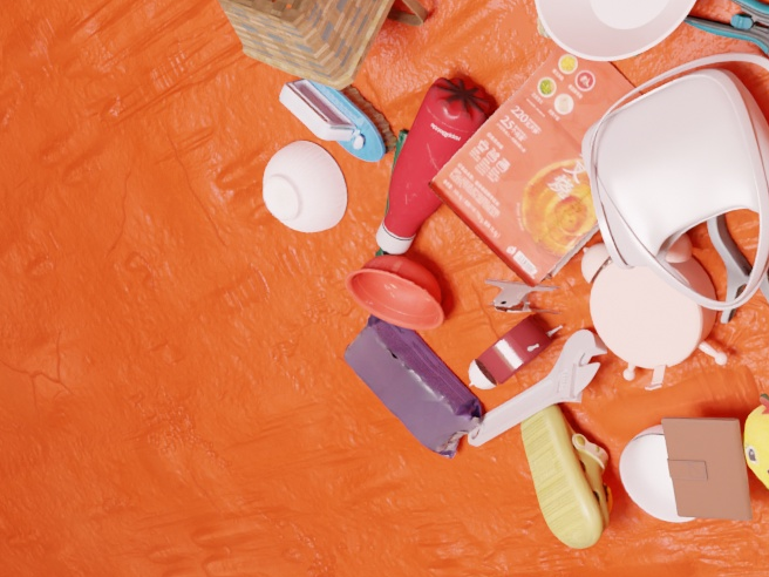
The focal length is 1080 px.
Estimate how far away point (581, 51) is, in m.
1.055
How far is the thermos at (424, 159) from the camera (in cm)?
124.3
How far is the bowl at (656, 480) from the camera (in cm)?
122.5
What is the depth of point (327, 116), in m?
1.247
